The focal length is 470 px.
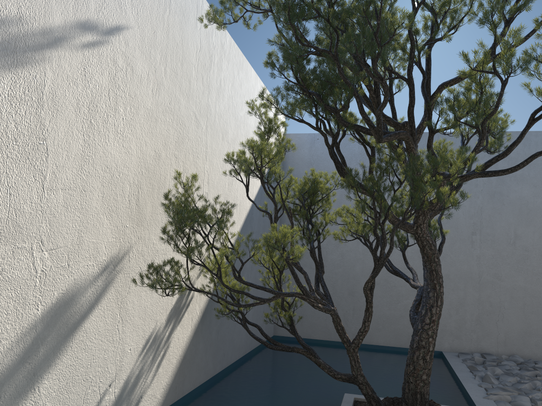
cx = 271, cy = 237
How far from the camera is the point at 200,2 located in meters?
3.48

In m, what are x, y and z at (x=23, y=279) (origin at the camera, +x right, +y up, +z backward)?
(-1.00, -0.17, -1.88)

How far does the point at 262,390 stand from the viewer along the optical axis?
3.90 metres

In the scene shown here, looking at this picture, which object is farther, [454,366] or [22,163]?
[454,366]

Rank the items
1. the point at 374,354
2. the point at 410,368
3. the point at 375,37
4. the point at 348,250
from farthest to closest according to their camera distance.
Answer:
1. the point at 348,250
2. the point at 374,354
3. the point at 410,368
4. the point at 375,37

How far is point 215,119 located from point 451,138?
135 inches

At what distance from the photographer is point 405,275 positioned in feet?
11.6

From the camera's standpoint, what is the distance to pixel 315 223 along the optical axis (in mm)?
3716

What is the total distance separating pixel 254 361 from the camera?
494 cm

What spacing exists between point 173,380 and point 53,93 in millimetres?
2087

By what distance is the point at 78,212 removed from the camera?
7.23ft

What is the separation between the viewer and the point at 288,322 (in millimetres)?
3471

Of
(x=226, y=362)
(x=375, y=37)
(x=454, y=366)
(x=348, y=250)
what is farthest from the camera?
(x=348, y=250)

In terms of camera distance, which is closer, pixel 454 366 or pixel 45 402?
pixel 45 402

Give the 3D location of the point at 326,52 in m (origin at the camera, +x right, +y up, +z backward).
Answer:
(0.27, 0.90, -2.28)

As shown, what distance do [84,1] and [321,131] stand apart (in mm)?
1358

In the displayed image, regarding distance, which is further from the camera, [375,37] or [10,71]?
[375,37]

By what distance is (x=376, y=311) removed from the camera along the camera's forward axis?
6014mm

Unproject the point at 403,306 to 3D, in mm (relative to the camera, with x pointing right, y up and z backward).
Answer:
(1675, -888, -5939)

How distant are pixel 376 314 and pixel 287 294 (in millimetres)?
3393

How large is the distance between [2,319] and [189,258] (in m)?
0.90

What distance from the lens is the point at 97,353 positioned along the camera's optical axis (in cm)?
240

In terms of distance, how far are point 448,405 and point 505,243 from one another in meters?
2.73
